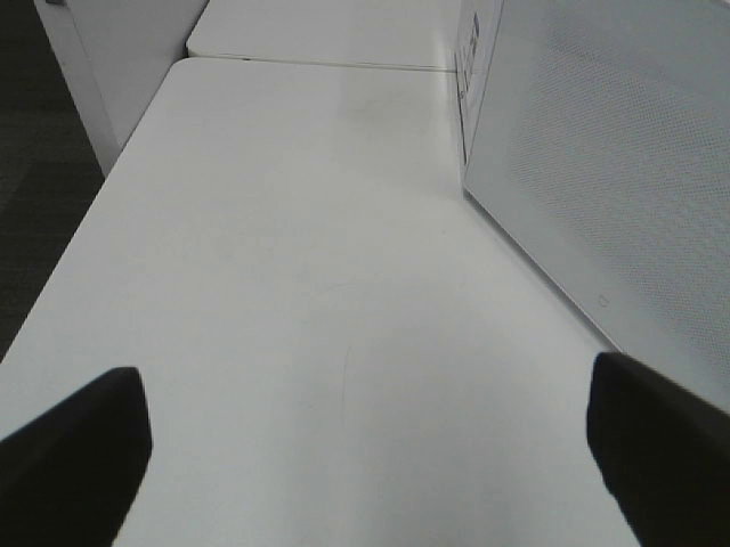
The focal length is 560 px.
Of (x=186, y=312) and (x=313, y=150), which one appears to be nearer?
(x=186, y=312)

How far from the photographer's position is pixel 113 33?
0.53 m

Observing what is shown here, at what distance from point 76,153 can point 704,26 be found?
1601 mm

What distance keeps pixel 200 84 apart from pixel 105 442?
602mm

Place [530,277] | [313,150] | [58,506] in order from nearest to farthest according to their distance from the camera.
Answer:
[58,506] < [530,277] < [313,150]

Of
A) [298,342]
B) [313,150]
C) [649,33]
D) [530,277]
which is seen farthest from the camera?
[313,150]

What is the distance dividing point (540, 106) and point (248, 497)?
328mm

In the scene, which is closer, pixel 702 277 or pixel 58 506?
pixel 58 506

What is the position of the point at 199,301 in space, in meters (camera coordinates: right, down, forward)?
(-0.127, 0.041, 0.438)

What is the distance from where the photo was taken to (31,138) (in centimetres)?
160.4

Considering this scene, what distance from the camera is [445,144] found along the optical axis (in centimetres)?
57.8

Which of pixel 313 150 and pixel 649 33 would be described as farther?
pixel 313 150

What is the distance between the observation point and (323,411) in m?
0.38

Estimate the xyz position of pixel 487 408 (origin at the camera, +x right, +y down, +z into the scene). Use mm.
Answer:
(84, 108, 381)

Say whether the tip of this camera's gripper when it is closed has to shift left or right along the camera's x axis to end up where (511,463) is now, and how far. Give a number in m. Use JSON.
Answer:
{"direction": "right", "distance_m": 0.094}

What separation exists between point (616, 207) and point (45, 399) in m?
0.40

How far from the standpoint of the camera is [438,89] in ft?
2.12

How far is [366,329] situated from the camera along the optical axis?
42.3 cm

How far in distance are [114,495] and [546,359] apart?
35.3cm

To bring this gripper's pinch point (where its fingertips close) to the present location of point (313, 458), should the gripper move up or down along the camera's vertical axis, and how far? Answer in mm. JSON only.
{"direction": "down", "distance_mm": 101}

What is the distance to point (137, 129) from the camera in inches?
23.09

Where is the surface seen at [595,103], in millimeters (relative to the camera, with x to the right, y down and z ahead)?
(148, -92, 360)

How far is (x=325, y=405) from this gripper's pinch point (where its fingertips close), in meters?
0.27

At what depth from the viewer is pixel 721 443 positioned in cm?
8.2

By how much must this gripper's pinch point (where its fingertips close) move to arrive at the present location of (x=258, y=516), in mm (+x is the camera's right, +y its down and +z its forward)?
(-61, 125, 211)

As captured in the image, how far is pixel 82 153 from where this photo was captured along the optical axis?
1558 mm

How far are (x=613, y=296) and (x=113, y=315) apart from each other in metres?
0.37
